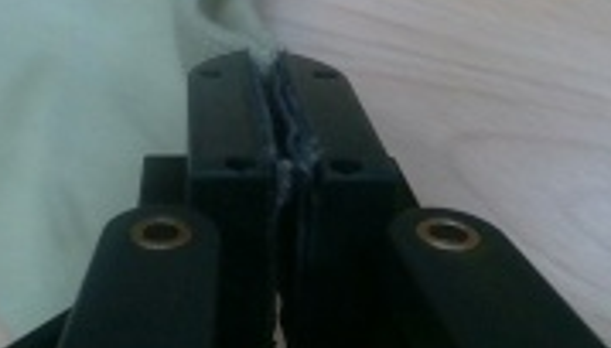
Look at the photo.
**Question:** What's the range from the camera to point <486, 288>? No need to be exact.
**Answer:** 7 centimetres

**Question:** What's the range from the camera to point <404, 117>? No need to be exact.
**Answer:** 14 centimetres

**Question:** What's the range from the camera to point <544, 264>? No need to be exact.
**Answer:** 13 centimetres

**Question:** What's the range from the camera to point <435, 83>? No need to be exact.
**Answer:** 14 centimetres

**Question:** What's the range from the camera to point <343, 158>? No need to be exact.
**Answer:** 8 centimetres

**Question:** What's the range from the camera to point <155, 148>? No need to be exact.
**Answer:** 12 centimetres

